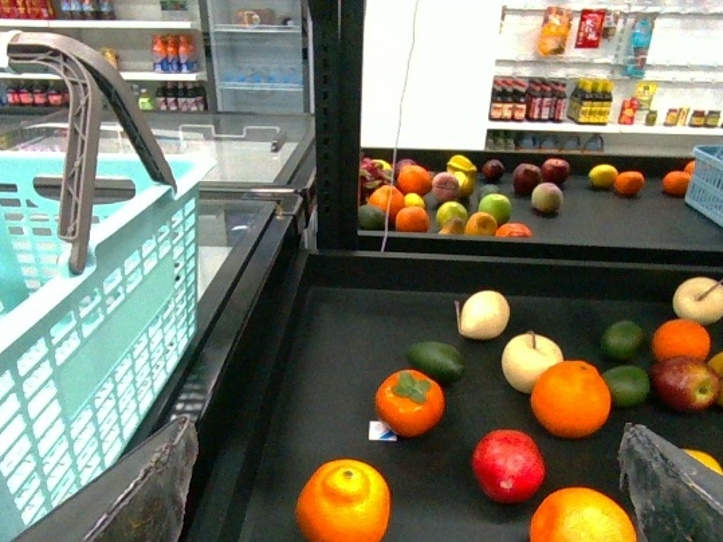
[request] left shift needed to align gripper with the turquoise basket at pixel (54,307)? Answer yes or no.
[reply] Yes
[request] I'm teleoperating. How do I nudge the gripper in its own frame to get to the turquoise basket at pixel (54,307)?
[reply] Left by 0.169 m / down by 0.061 m / forward by 0.170 m
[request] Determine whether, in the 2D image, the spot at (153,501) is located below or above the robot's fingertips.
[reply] Below
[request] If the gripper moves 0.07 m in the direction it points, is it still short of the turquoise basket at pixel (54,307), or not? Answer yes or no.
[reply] Yes
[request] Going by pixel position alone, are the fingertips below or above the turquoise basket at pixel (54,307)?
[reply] Below
